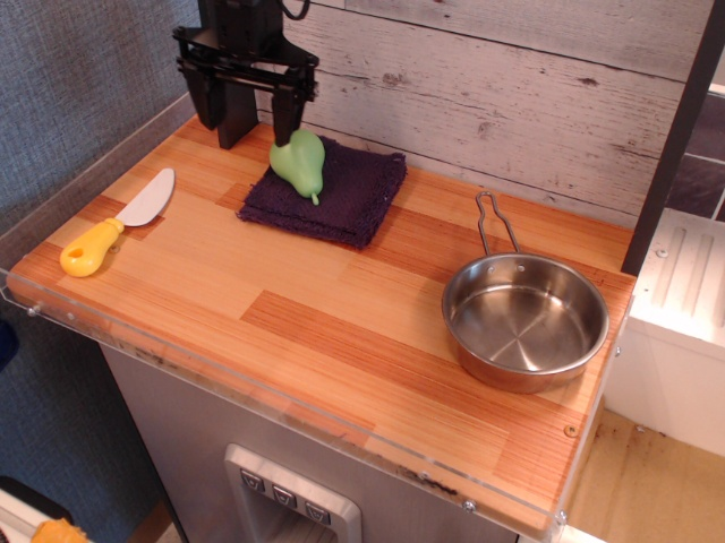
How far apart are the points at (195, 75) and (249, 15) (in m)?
0.07
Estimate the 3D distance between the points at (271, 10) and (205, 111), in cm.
8.7
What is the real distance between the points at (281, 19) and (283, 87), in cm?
5.3
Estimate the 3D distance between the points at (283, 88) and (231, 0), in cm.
6.4
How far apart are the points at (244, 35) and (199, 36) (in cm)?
4.2
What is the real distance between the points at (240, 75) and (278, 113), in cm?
3.6
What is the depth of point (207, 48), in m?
0.46
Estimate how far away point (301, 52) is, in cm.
45.6
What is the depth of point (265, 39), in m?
0.45
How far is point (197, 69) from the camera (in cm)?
46.7
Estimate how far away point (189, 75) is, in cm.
47.0
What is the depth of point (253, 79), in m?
0.47
